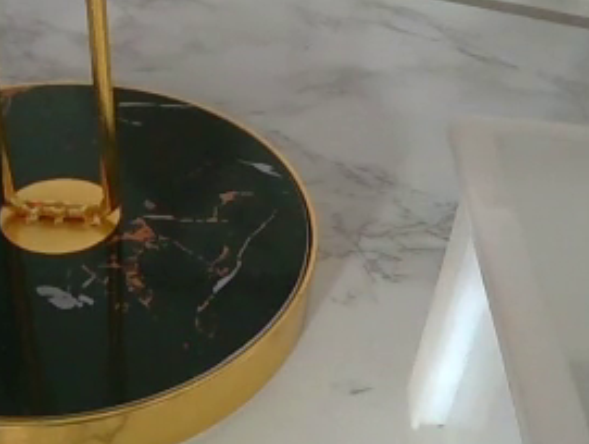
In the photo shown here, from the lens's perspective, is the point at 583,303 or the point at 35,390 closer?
the point at 35,390

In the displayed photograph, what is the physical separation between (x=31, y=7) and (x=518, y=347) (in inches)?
12.65

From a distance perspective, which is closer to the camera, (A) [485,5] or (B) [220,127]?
(B) [220,127]

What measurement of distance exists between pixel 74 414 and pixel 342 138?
176 millimetres

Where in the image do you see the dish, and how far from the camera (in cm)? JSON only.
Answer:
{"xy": [44, 266], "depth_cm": 24.1}

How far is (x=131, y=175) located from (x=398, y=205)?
0.10 metres

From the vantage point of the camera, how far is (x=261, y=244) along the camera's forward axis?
0.843 ft

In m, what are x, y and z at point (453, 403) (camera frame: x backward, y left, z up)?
(-0.231, -0.043, -0.049)

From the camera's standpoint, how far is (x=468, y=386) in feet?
0.72

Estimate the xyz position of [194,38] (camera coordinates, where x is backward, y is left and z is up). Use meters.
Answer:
(-0.396, 0.046, 0.085)

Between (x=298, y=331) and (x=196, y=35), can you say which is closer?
(x=298, y=331)

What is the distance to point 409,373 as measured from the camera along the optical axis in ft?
0.82

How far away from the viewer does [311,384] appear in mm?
244

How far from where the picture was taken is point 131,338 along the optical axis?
0.736 feet

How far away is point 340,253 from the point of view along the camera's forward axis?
0.29 meters

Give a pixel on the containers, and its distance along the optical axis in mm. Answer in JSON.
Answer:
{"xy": [544, 421], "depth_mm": 143}

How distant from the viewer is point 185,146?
0.959 feet

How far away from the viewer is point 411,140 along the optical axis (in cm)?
34.8

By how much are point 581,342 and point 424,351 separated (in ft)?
0.18
